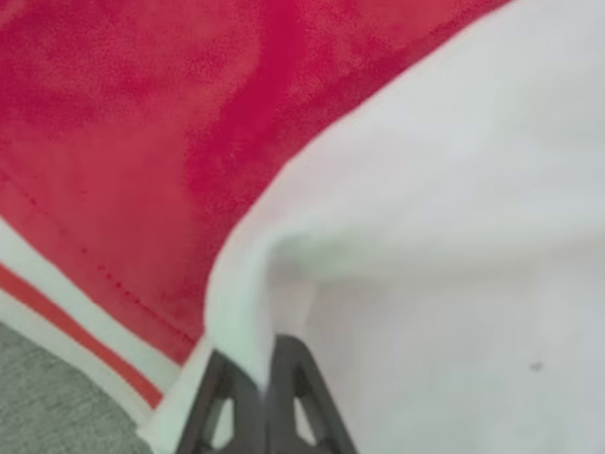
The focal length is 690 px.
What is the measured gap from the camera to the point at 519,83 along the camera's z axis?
138 mm

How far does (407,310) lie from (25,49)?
0.313 ft

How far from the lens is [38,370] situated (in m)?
0.146

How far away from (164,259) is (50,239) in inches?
0.97

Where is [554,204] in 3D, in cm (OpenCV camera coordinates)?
(4.8, -0.4, 13.4)

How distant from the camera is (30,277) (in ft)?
0.454

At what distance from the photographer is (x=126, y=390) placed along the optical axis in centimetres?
13.8

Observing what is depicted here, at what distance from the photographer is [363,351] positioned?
134 mm

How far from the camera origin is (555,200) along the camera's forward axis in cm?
13.5

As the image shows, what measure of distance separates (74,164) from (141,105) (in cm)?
1.8

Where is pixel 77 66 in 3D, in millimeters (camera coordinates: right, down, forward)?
(-47, -34, 141)

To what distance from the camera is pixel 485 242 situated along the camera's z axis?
0.439 feet

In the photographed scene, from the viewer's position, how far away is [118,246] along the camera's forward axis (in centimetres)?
13.6

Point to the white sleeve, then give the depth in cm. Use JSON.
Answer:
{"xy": [565, 229], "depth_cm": 13.5}

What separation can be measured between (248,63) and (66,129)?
0.132 feet
